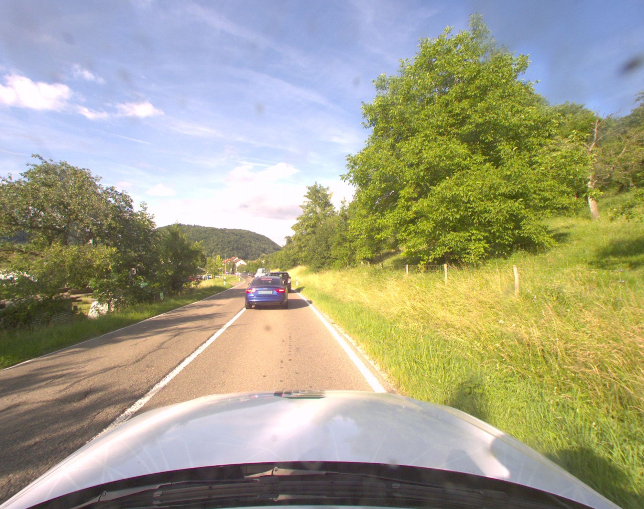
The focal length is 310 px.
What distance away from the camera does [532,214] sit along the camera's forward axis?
13.9m

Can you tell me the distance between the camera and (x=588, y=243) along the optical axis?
14.4 m

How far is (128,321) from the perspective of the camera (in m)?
9.26

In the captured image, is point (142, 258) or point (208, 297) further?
point (208, 297)

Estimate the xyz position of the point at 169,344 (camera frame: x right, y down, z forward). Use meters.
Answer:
(-3.29, 1.92, 6.37)

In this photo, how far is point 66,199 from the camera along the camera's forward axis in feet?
43.4

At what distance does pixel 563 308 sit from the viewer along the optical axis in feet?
22.0

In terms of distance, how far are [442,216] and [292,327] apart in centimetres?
940

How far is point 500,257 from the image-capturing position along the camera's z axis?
14872mm

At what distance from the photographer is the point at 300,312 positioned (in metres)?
12.1

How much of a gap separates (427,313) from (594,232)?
1412cm

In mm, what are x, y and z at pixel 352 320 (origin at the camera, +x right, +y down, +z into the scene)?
(866, 1989, 9529)

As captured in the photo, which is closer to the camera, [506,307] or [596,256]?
[506,307]

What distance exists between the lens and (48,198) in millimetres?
11987

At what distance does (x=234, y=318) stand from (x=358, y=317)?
4.11 m

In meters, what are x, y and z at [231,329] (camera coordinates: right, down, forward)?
(-2.50, 2.02, 8.26)

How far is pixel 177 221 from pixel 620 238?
934 inches

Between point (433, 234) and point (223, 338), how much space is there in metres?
10.4

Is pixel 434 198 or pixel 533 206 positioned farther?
pixel 533 206

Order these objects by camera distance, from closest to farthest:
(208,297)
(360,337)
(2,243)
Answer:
(360,337) < (2,243) < (208,297)

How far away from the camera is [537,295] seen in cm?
763

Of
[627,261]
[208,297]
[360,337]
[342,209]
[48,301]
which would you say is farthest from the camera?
[342,209]

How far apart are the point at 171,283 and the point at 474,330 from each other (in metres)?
20.4
